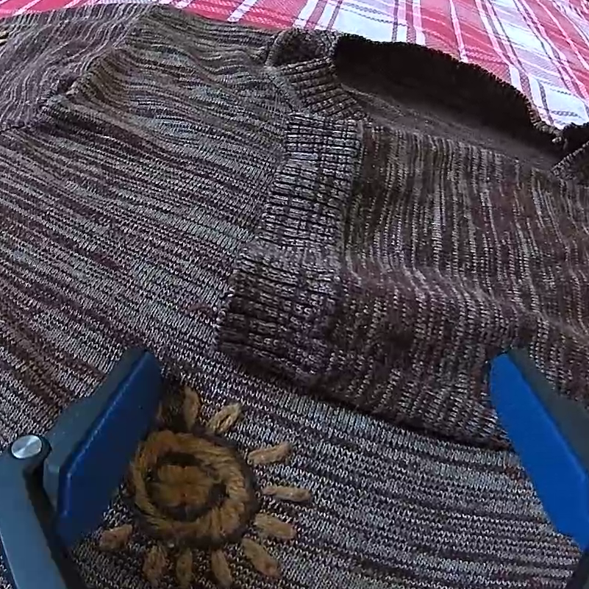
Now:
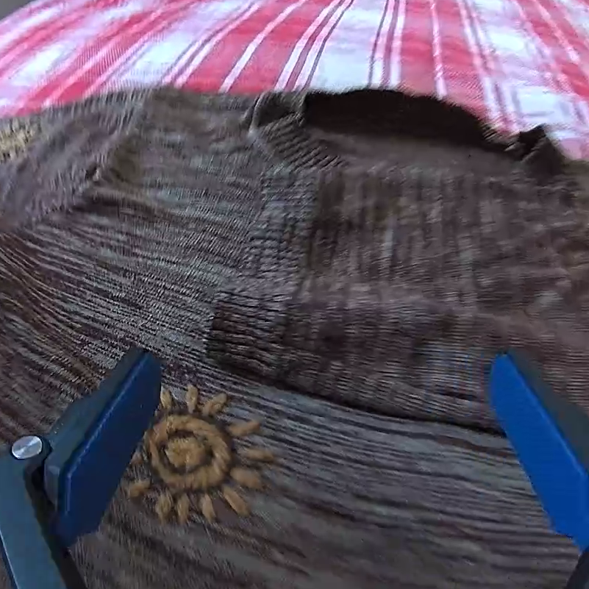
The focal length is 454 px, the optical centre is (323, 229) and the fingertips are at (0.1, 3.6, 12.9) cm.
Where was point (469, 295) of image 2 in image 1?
[533, 297]
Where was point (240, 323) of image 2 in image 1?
[271, 306]
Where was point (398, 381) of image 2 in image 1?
[468, 398]
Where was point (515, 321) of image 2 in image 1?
[581, 333]
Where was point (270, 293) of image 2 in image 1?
[310, 268]
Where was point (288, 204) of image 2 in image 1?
[322, 157]
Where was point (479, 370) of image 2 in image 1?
[558, 389]
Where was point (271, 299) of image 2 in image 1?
[314, 277]
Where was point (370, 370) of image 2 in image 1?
[436, 382]
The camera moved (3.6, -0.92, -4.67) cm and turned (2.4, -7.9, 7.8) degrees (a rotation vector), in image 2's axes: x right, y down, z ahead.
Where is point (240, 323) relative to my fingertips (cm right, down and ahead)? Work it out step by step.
Match in image 1: (271, 306)
Lens distortion: small
Corrected for the turn = (271, 306) rotated by (-2.4, 7.9, -7.8) degrees = (346, 327)
Parallax in x = 346 - 240 = 106 px
Pixels from centre = 346 - 323 = 23 px
Depth = (focal length * move right - pixels from centre * move ahead) / parallax = (454 * 3.6 - 23 * (-4.67)) / 106 = (1634.4 - (-107.41)) / 106 = 1741.81 / 106 = 16.4 cm
Right of the camera = (x - centre x) * depth / focal length = (240 - 323) * 16.4 / 454 = -3.0 cm
Down from the camera = (y - centre y) * depth / focal length = (323 - 229) * 16.4 / 454 = 3.4 cm
Offset = (right, down, depth) - fingertips = (-3.0, 3.4, 16.4) - (0.1, 3.6, 12.9) = (-3.1, -0.2, 3.5) cm
Between the fingers? no
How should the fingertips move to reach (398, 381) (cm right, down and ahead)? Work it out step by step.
Match in image 1: (468, 398)
Lens distortion: noticeable, but triangulation still works here
Corrected for the turn = (468, 398) rotated by (-2.4, 7.9, -7.8) degrees = (569, 404)
Parallax in x = 569 - 398 = 171 px
Pixels from centre = 569 - 323 = 246 px
Depth = (focal length * move right - pixels from centre * move ahead) / parallax = (454 * 3.6 - 246 * (-4.67)) / 171 = (1634.4 - (-1148.82)) / 171 = 2783.22 / 171 = 16.3 cm
Right of the camera ≈ 2.8 cm
Down from the camera ≈ 5.7 cm
Offset = (right, down, depth) - fingertips = (2.8, 5.7, 16.3) - (0.1, 3.6, 12.9) = (2.7, 2.1, 3.4) cm
Between the fingers? no
